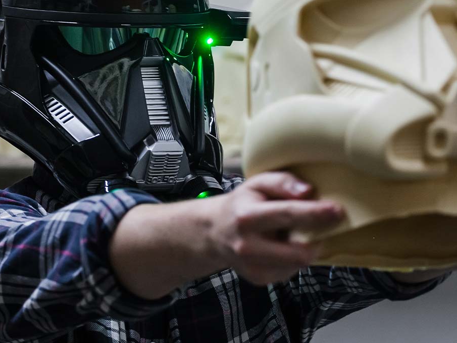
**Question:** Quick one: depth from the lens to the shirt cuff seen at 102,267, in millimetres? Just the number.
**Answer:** 1056

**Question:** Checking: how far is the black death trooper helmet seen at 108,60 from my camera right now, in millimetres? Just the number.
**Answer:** 1384

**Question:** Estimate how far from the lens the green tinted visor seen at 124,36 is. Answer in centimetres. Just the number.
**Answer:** 139.1

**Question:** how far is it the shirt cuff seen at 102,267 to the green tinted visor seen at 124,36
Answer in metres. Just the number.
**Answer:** 0.405

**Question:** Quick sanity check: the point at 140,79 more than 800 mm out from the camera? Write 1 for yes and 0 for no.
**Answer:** 1

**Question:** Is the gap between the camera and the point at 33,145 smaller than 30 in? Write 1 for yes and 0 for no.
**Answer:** 0

